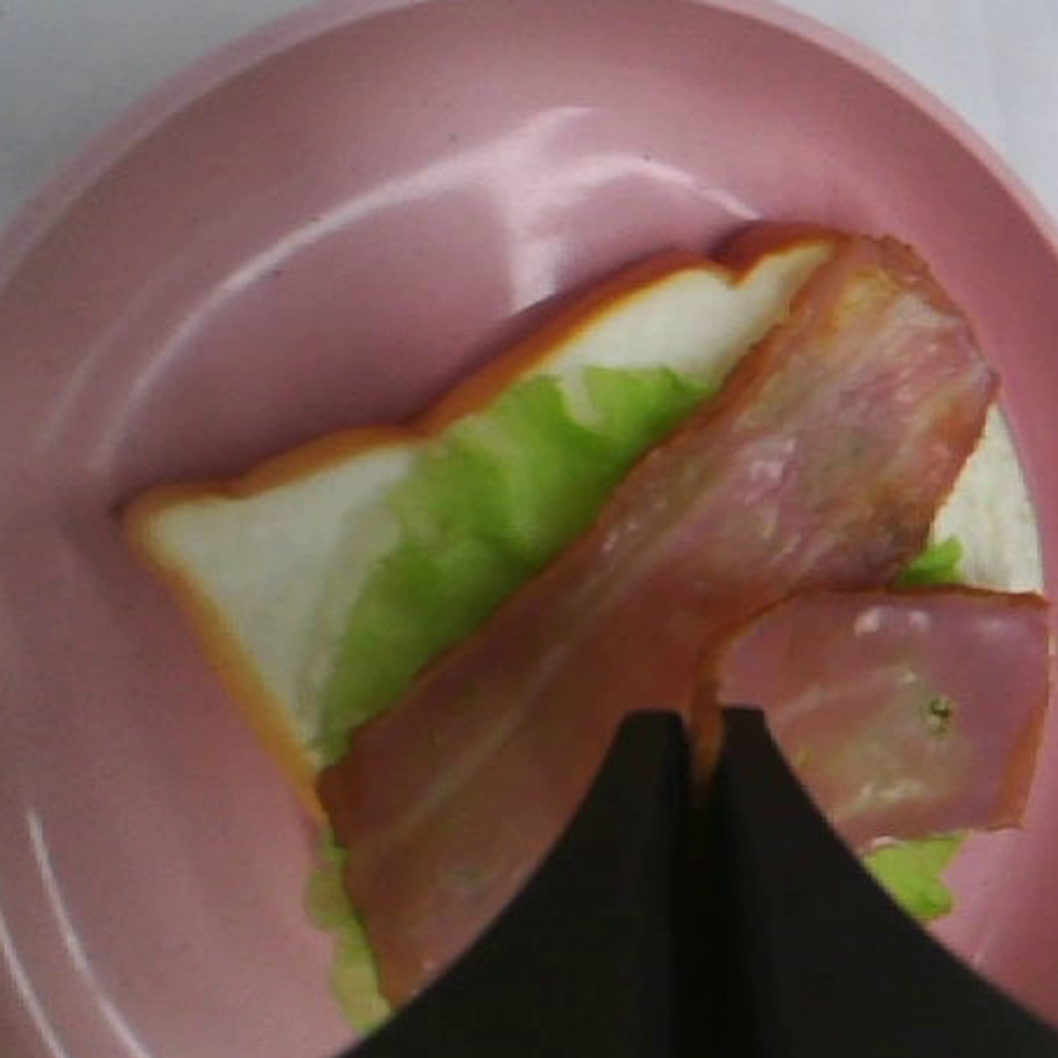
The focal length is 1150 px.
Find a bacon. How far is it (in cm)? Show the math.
Pixel: (811, 472)
Endpoints: (363, 918), (959, 315)
Size in pixels = sqrt((959 - 363)**2 + (918 - 315)**2) = 848 px
Physical size ~ 12.8 cm
Depth = focal length * physical size / size in pixels = 1150 * 12.8 / 848 = 17.4 cm
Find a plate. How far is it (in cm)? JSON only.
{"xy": [323, 220], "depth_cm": 15.8}
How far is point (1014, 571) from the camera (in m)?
0.205
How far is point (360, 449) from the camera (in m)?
0.152
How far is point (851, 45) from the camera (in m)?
0.174
